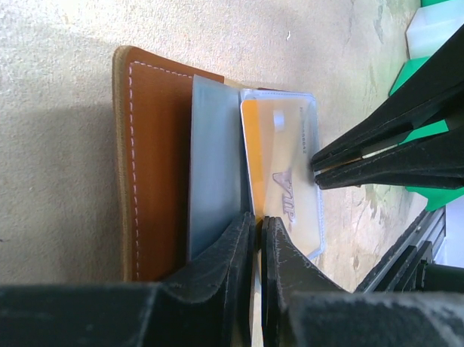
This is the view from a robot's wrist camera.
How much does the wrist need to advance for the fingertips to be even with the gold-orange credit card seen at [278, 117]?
4 centimetres
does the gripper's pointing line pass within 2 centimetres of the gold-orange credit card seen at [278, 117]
No
